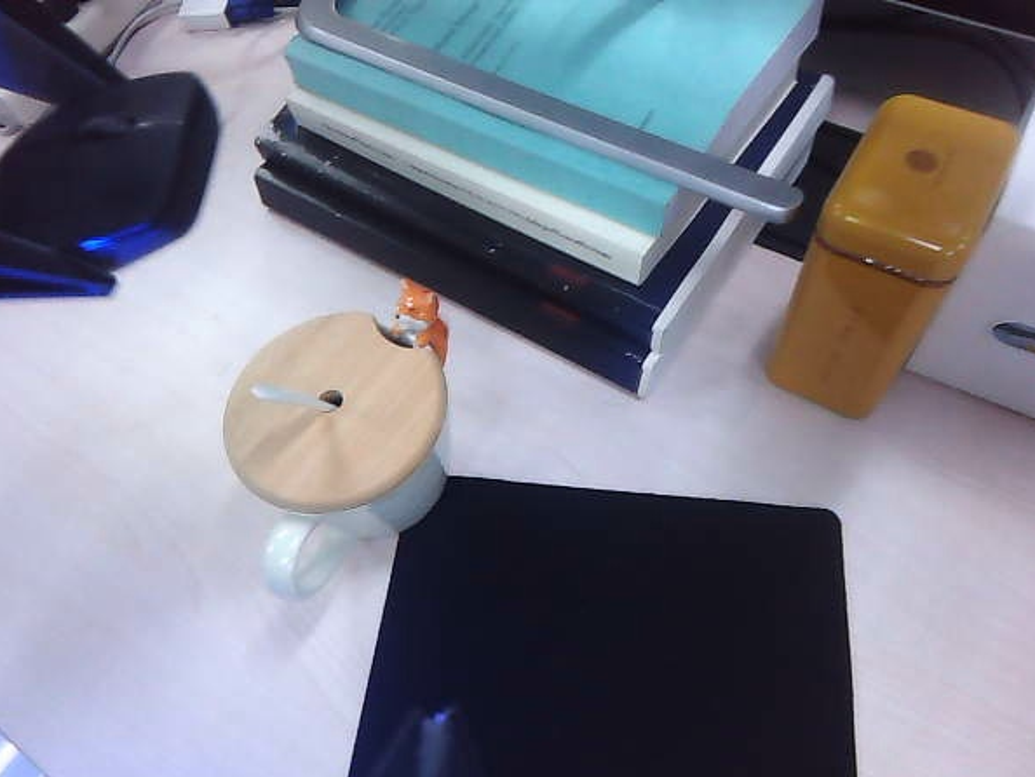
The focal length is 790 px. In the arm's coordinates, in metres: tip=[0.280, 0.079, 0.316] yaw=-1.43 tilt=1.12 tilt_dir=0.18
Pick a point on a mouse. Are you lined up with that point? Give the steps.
Mouse: pixel (110, 161)
Where the gripper would land if lowered vertically: below the picture
Gap right in the picture ≈ -0.107 m
Gap up in the picture ≈ 0.155 m
Picture right, in the arm's axes = (cos(yaw), sin(yaw)) = (cos(-1.43), sin(-1.43)) = (0.140, -0.990)
Picture up, in the arm's axes = (-sin(yaw), cos(yaw)) = (0.990, 0.140)
Move = gap right * picture right + gap up * picture up = -0.107 * (0.140, -0.990) + 0.155 * (0.990, 0.140) = (0.138, 0.128) m
New position = tip + move = (0.280, 0.079) + (0.138, 0.128) = (0.418, 0.207) m
Length of the move = sqrt(0.138^2 + 0.128^2) = 0.188 m
Lined up (within 0.02 m)? 0.188 >= 0.02, so no
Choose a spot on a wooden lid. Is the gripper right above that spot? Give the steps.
Wooden lid: pixel (337, 410)
Where the gripper would land if lowered vertically: below the picture
Gap right in the picture ≈ -0.092 m
Gap up in the picture ≈ 0.177 m
Picture right, in the arm's axes = (cos(yaw), sin(yaw)) = (cos(-1.43), sin(-1.43)) = (0.140, -0.990)
Picture up, in the arm's axes = (-sin(yaw), cos(yaw)) = (0.990, 0.140)
Move = gap right * picture right + gap up * picture up = -0.092 * (0.140, -0.990) + 0.177 * (0.990, 0.140) = (0.162, 0.116) m
New position = tip + move = (0.280, 0.079) + (0.162, 0.116) = (0.442, 0.195) m
Length of the move = sqrt(0.162^2 + 0.116^2) = 0.199 m
Lined up (within 0.02 m)? 0.199 >= 0.02, so no
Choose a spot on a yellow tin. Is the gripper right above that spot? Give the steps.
Yellow tin: pixel (889, 253)
Where the gripper would land if lowered vertically: below the picture
Gap right in the picture ≈ 0.147 m
Gap up in the picture ≈ 0.216 m
Picture right, in the arm's axes = (cos(yaw), sin(yaw)) = (cos(-1.43), sin(-1.43)) = (0.140, -0.990)
Picture up, in the arm's axes = (-sin(yaw), cos(yaw)) = (0.990, 0.140)
Move = gap right * picture right + gap up * picture up = 0.147 * (0.140, -0.990) + 0.216 * (0.990, 0.140) = (0.234, -0.115) m
New position = tip + move = (0.280, 0.079) + (0.234, -0.115) = (0.514, -0.036) m
Length of the move = sqrt(0.234^2 + (-0.115)^2) = 0.261 m
Lined up (within 0.02 m)? 0.261 >= 0.02, so no
